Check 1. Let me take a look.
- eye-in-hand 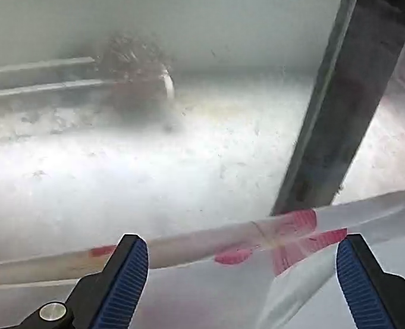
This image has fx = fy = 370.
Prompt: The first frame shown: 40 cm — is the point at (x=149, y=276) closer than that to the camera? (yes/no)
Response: Yes.

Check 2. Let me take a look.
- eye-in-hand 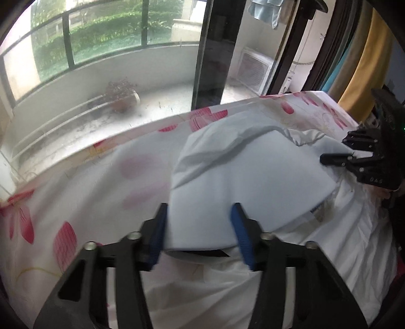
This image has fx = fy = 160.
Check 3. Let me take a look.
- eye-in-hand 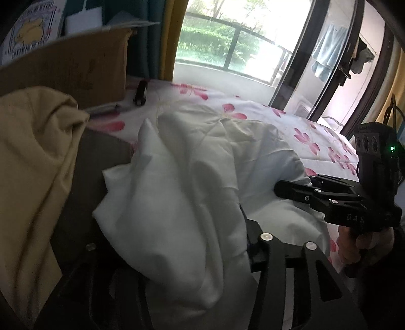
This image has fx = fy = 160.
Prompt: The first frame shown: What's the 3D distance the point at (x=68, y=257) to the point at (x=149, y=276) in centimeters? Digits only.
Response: 5.5

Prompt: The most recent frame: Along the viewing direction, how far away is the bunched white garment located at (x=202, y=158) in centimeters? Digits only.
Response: 9.0

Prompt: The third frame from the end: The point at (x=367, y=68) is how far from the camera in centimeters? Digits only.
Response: 30.1

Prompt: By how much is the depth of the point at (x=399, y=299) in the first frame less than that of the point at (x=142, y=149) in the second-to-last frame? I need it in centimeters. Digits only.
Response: 8.1

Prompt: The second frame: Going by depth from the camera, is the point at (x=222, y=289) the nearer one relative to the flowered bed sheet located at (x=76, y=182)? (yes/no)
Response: Yes.

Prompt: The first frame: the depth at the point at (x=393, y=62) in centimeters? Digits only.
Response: 29.9

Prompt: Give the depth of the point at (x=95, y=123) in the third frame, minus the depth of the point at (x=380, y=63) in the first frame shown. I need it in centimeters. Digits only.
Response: -11.3

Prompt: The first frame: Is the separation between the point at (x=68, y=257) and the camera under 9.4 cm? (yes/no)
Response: No.

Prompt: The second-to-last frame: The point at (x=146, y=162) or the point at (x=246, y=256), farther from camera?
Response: point at (x=146, y=162)

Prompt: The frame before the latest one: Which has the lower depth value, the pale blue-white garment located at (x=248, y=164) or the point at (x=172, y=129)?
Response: pale blue-white garment located at (x=248, y=164)

